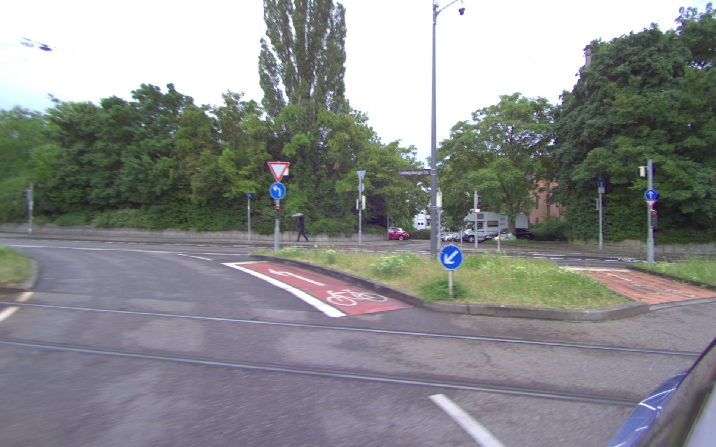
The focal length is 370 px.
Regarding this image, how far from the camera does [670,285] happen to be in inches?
322

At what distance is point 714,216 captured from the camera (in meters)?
19.5

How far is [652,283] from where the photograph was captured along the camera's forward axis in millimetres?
8524

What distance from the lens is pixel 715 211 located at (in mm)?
17458

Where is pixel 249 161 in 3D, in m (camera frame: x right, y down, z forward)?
(-7.31, -3.92, 26.12)

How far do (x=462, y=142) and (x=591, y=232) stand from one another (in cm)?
1107

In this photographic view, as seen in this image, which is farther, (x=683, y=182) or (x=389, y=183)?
(x=389, y=183)

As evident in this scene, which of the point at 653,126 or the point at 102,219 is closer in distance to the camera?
the point at 653,126

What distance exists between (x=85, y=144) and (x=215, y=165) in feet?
34.6

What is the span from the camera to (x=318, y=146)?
28356 millimetres

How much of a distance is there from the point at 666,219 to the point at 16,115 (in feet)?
204

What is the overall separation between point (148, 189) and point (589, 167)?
2695cm

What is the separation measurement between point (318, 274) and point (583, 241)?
21.9 metres

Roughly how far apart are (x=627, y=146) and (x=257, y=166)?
21583 millimetres

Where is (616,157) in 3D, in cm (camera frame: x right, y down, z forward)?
(1379, -312, 1942)

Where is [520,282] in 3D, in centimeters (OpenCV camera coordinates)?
(329, 120, 729)

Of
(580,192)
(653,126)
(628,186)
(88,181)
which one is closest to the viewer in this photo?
(653,126)

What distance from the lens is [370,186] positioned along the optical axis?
2487 cm

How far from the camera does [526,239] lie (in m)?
29.1

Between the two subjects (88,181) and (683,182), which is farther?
(88,181)

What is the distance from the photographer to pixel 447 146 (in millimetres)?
31352

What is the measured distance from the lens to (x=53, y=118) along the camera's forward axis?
81.6 feet

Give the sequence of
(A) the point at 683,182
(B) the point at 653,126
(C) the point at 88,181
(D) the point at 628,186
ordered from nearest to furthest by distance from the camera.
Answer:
1. (A) the point at 683,182
2. (B) the point at 653,126
3. (D) the point at 628,186
4. (C) the point at 88,181
